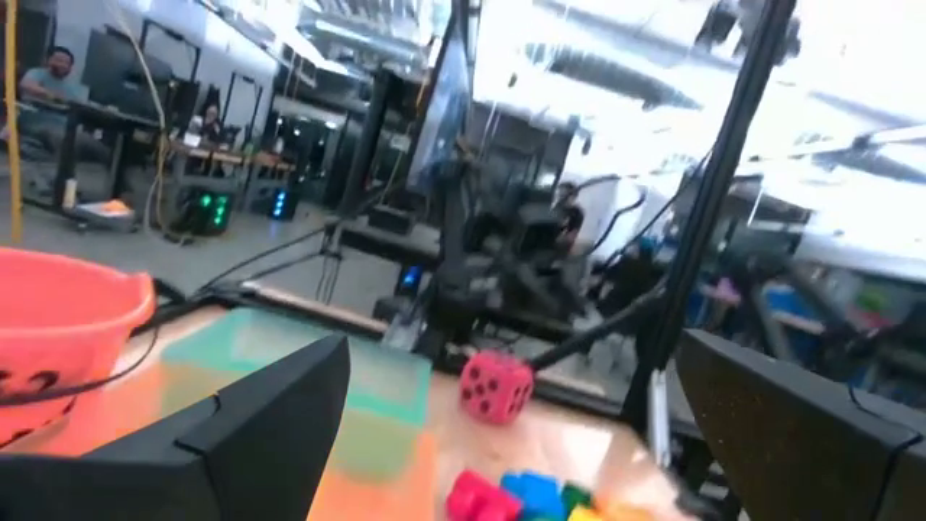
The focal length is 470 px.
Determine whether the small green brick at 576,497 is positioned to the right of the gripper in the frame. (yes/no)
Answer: yes
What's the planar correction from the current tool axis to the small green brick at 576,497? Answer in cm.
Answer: right by 10.1 cm; down by 32.9 cm
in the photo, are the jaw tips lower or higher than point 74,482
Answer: higher
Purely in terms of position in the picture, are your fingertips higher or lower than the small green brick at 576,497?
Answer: higher
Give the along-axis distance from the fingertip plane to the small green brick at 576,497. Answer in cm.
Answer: roughly 27.1 cm
